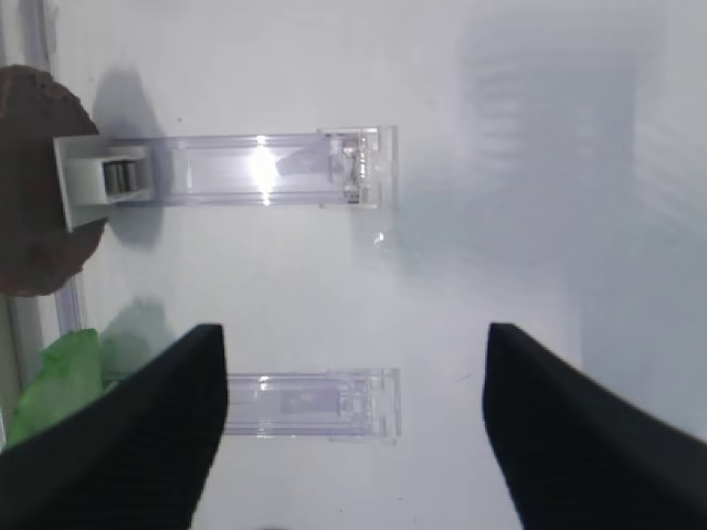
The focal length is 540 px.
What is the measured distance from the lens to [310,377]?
28.6 cm

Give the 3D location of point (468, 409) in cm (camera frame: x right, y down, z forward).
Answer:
(5.9, 8.4, 28.2)

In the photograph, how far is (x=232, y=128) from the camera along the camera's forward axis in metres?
0.260

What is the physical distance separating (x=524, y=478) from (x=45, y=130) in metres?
0.214

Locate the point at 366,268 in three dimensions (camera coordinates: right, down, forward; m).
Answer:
(0.005, 0.011, 0.271)

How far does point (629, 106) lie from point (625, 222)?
0.174 ft

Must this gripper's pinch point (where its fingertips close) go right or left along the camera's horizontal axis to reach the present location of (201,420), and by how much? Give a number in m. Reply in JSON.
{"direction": "left", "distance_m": 0.029}

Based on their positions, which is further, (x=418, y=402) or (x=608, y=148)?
(x=418, y=402)

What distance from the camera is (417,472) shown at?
0.293m

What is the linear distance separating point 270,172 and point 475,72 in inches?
4.22

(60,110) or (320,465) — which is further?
(320,465)

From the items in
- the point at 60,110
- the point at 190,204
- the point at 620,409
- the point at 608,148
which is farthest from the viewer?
the point at 190,204

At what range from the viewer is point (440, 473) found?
0.957ft

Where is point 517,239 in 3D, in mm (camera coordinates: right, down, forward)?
(78, -4, 261)

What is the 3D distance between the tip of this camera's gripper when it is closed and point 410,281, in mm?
150

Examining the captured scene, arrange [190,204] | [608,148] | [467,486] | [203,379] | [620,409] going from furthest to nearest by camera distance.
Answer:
1. [467,486]
2. [190,204]
3. [608,148]
4. [203,379]
5. [620,409]

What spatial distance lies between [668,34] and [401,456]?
0.240 meters

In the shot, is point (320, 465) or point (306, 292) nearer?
point (306, 292)

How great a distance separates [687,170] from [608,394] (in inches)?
8.02

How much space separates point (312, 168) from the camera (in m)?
0.262

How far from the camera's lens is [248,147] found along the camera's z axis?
0.262 meters

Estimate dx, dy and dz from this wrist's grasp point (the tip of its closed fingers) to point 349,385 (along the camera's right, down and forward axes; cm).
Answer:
(-0.3, 4.8, 16.2)

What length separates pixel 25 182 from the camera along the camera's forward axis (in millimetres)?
207

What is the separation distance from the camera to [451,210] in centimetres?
26.1

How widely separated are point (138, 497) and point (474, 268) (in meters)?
0.211

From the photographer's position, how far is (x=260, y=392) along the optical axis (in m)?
0.290

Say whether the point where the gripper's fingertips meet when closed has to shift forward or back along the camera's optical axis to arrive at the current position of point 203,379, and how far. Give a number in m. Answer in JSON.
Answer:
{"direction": "back", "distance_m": 0.017}
